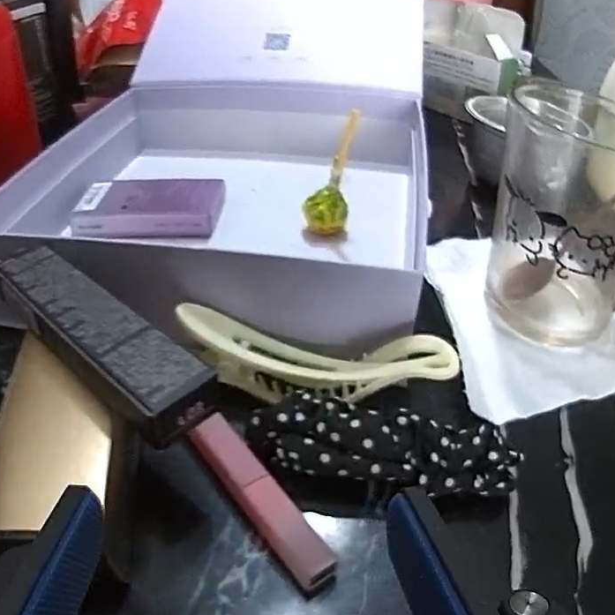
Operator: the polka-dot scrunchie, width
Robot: around 0.9 in
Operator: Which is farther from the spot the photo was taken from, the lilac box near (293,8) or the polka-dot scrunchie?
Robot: the lilac box
